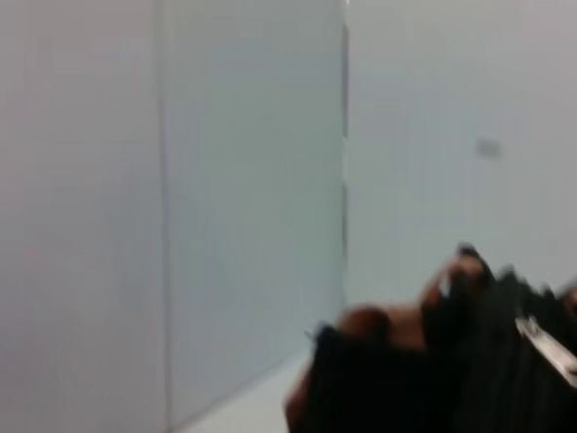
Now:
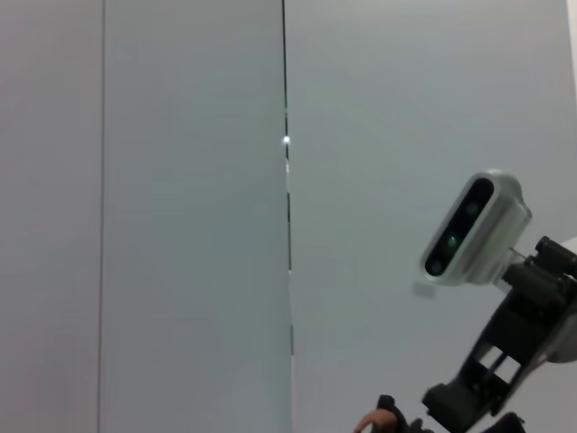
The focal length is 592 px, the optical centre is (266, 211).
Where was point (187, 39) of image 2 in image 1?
out of view
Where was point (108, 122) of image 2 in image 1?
out of view
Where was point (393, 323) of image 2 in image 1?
[442, 177]
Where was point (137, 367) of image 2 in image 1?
[190, 209]
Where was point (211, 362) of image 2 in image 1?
[260, 209]
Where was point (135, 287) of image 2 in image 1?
[186, 129]
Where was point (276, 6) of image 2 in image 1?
out of view
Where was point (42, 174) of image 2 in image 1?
out of view
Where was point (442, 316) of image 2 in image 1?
[495, 170]
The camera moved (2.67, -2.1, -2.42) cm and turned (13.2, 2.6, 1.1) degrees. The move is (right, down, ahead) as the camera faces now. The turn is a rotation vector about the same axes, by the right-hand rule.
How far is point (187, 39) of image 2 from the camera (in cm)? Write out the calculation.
In image 1: out of view, so can't triangulate
Depth by eye ~ 70.9 cm
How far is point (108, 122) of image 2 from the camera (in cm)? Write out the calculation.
In image 1: out of view, so can't triangulate
Depth by eye ~ 58.0 cm
